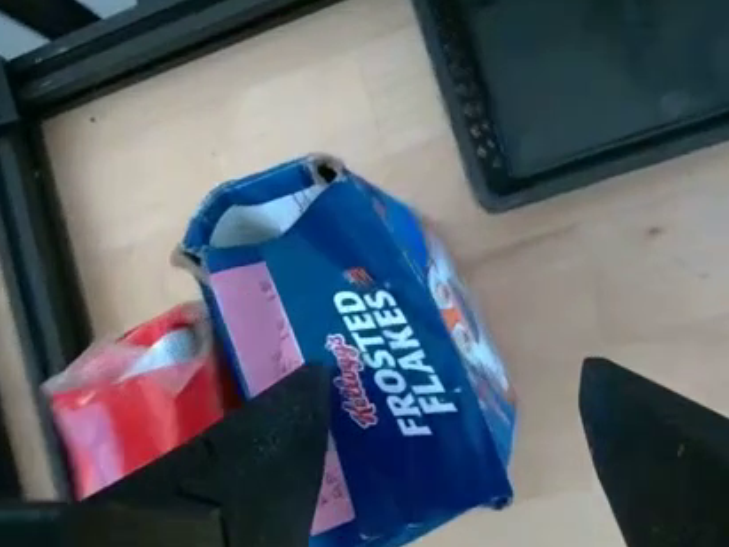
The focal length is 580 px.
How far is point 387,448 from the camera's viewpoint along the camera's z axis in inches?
4.16

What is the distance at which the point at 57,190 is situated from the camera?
0.859 feet

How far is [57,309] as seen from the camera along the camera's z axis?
0.797 feet

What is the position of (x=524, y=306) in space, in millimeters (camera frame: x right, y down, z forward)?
(60, 12, 211)

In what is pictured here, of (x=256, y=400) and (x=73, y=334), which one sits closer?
(x=256, y=400)

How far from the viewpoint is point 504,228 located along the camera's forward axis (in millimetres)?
213

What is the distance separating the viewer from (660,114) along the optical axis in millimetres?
197

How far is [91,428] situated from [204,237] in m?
0.045

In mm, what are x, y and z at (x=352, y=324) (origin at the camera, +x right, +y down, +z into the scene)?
(-2, 10, 111)

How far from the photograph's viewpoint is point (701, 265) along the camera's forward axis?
196 mm

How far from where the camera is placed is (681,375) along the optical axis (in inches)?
7.76

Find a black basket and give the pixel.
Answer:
(658, 43)

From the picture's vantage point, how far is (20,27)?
24.8cm

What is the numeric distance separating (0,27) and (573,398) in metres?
0.278

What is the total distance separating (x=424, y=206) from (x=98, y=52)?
14.6 cm

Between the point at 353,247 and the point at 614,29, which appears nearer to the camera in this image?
the point at 353,247

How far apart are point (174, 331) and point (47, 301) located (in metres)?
0.152

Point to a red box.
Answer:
(119, 398)

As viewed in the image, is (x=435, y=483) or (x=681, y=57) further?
(x=681, y=57)
